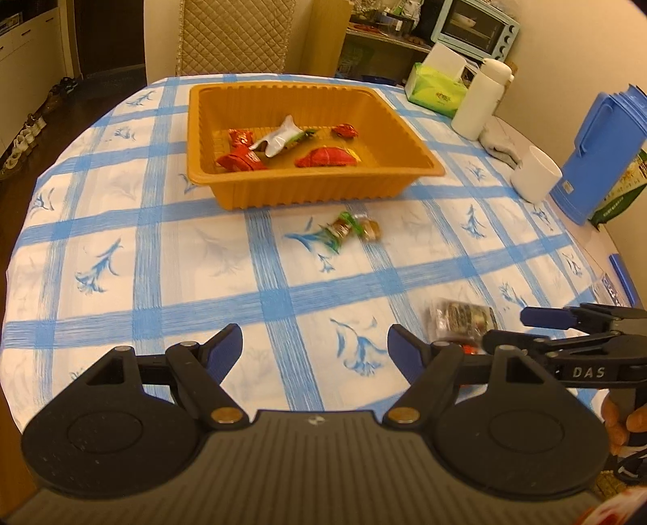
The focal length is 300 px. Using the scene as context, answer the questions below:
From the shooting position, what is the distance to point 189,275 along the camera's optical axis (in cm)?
25.3

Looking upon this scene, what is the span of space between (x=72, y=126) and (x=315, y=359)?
7.816 ft

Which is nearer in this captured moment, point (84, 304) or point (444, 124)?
point (84, 304)

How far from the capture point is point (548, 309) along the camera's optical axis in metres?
0.210

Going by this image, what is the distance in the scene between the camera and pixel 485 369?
0.081 meters

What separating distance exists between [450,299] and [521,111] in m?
1.350

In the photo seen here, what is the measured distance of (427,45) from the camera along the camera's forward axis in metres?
0.980

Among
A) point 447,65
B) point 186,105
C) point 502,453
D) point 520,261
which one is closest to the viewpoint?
point 502,453

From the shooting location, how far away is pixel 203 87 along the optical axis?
33.4cm

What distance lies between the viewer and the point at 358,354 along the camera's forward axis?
24.2 centimetres

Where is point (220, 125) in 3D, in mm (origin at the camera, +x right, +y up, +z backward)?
(-134, 183, -379)

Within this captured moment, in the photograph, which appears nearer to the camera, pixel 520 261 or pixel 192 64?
pixel 520 261

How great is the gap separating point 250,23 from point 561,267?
1.198 m

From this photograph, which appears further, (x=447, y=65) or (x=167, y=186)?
(x=447, y=65)

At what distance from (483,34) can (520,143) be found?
0.780 m

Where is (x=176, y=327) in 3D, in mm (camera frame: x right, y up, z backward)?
(-114, -59, -223)

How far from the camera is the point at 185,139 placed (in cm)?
36.2

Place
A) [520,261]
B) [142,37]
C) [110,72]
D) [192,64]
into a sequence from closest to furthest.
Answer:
[520,261], [192,64], [142,37], [110,72]

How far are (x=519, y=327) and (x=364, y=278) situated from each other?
0.668ft

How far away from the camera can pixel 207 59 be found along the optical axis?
91.0cm

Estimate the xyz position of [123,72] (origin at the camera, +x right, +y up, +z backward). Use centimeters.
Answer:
(-179.9, 171.7, -199.5)

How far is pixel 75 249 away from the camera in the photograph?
237 millimetres

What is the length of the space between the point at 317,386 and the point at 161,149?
341 mm
